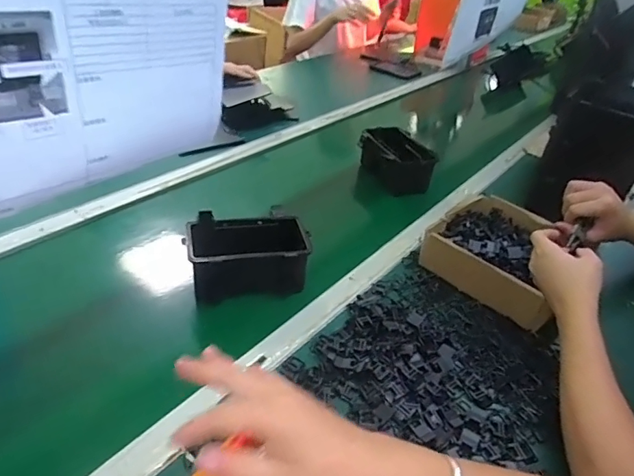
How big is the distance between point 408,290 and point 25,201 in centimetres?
55.3

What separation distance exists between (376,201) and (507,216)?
269mm

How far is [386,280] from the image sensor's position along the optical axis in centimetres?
75.1

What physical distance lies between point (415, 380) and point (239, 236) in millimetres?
313

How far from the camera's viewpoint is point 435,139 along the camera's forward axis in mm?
1929

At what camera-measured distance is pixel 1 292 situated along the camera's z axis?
1587 millimetres

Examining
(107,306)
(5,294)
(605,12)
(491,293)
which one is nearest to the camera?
(491,293)

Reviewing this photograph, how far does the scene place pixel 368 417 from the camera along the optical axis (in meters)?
0.528

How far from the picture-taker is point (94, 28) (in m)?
0.284

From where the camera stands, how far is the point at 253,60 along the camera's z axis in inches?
76.75

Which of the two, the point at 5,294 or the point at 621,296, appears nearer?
the point at 621,296

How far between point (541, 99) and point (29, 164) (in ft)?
6.273

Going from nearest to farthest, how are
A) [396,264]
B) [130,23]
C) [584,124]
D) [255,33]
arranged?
[130,23] → [396,264] → [584,124] → [255,33]

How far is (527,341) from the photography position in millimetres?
678

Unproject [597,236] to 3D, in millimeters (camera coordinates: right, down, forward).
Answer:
(434, -2, 745)

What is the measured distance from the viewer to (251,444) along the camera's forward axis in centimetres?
30.1

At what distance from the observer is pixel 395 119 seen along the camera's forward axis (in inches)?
70.84

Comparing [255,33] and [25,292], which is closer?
[25,292]

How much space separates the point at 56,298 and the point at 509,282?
1.579 meters

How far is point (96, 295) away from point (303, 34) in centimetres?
121.2

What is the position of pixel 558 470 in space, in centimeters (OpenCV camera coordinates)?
(26.6, 25.6, 51.7)

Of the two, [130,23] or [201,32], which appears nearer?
[130,23]

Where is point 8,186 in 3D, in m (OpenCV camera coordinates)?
(-0.184, -0.031, 0.286)
